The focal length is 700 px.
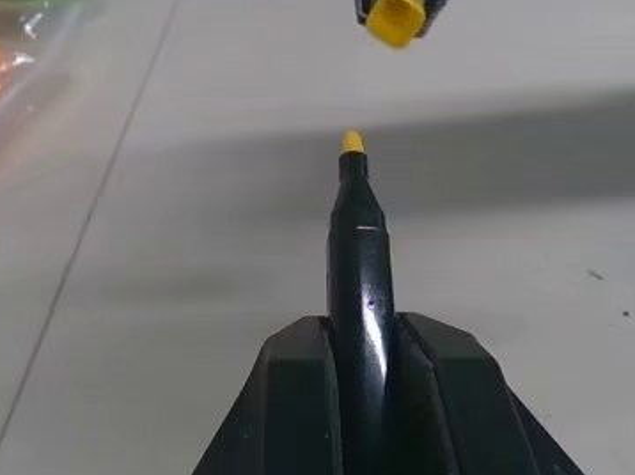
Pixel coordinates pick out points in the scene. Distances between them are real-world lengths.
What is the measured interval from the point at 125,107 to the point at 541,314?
0.259 metres

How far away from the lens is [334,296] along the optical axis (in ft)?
0.311

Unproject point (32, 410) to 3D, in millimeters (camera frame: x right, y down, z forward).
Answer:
(-107, 65, 255)

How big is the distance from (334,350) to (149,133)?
1.005ft

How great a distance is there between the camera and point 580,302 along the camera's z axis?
244 millimetres

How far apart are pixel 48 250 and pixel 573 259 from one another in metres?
0.226

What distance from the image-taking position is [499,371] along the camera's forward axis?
0.248 ft

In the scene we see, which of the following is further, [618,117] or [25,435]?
[618,117]

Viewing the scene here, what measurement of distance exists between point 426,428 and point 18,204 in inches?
12.71

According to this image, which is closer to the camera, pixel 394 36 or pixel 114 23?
pixel 394 36

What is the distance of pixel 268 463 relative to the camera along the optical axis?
0.063 meters

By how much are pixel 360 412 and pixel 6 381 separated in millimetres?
230

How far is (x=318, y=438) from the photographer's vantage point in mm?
66

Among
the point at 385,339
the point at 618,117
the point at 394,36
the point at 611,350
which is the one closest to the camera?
the point at 385,339

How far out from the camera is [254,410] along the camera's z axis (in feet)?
0.235

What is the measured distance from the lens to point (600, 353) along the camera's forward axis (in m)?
0.228

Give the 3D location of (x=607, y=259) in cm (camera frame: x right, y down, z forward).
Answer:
(10.5, 0.8, 25.6)

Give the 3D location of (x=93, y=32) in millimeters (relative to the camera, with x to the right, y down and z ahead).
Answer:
(-148, -135, 466)

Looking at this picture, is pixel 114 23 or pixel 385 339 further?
pixel 114 23

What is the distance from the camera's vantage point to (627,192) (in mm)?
279

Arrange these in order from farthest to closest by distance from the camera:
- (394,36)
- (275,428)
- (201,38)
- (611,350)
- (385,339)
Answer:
1. (201,38)
2. (611,350)
3. (394,36)
4. (385,339)
5. (275,428)

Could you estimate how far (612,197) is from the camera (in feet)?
0.910

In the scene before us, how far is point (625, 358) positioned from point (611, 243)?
2.03 inches
